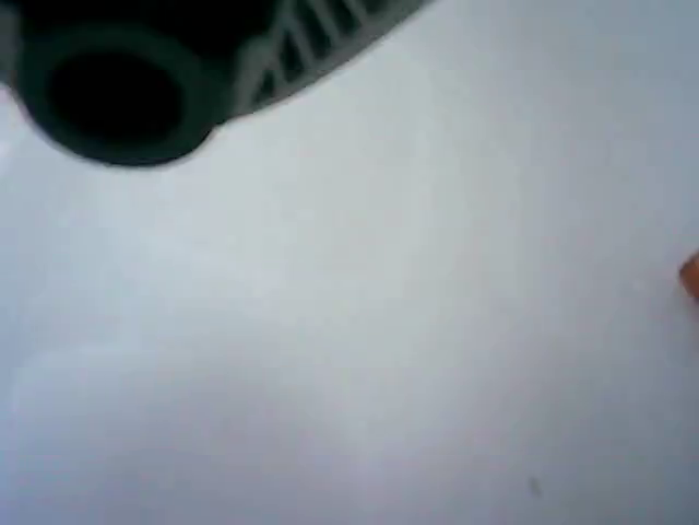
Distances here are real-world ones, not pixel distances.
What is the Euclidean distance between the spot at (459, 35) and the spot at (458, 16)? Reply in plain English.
Best guess: 5 mm.
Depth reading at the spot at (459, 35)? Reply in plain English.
The camera is 156 mm from the spot at (459, 35).
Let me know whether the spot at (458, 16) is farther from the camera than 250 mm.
No
